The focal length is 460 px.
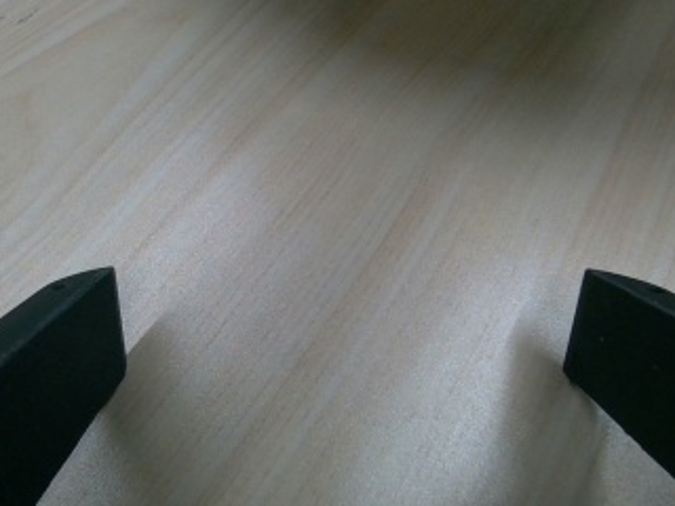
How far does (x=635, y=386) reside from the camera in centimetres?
7.4

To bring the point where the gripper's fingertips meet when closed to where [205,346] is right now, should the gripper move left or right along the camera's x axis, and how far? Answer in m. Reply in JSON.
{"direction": "left", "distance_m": 0.031}

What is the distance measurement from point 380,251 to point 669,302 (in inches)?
2.30

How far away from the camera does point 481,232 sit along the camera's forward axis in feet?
0.390

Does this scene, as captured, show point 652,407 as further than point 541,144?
No

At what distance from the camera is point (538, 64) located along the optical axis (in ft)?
0.483

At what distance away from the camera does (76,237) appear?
4.34 inches

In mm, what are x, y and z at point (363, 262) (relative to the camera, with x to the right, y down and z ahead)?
(6, 2, 113)

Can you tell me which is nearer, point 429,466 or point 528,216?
point 429,466

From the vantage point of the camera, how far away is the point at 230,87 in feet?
0.442

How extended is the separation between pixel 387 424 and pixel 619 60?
136mm

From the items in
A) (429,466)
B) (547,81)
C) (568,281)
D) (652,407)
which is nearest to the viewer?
(652,407)

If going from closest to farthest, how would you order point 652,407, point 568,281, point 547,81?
point 652,407 < point 568,281 < point 547,81

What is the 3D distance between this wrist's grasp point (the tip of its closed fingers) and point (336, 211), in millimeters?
19

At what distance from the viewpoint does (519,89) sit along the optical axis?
0.142 metres

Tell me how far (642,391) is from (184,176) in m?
0.108

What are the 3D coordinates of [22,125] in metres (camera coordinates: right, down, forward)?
(-0.090, -0.037, 0.124)

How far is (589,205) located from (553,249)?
0.018 metres

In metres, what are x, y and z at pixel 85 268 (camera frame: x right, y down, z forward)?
(-0.061, 0.004, 0.107)

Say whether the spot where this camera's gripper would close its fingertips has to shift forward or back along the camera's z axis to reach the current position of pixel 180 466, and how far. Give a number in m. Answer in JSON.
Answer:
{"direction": "back", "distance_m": 0.024}

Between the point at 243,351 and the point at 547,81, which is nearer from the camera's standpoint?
the point at 243,351

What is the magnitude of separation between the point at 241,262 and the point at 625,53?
13.9cm

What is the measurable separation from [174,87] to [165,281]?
6.3 centimetres

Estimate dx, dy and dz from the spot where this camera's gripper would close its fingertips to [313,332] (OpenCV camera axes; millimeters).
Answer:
(-7, 11, -9)

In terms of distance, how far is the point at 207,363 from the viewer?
99 mm

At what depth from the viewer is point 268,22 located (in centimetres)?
14.9

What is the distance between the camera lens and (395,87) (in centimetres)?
13.9
